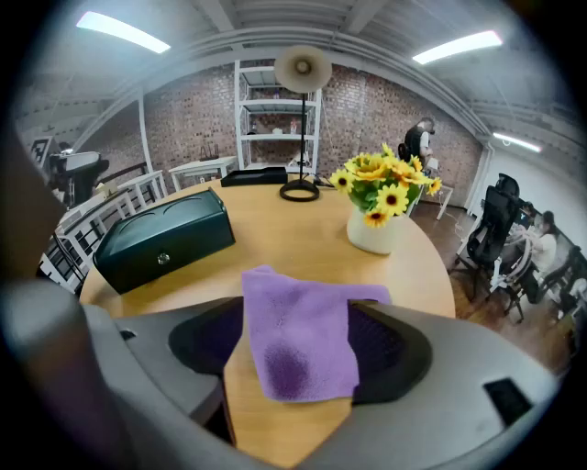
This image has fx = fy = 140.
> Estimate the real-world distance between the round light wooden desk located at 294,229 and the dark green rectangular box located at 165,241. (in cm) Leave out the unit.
24.0
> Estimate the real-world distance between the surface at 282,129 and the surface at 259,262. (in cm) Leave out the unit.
238.4
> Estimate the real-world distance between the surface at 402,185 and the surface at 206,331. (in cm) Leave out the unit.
24.3
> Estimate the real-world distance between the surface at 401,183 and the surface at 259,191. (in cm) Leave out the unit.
45.9
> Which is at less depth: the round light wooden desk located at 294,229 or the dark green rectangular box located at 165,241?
dark green rectangular box
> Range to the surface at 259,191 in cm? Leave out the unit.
51.0
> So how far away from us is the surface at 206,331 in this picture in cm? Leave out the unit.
4.7
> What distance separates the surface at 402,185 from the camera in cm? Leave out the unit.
15.8
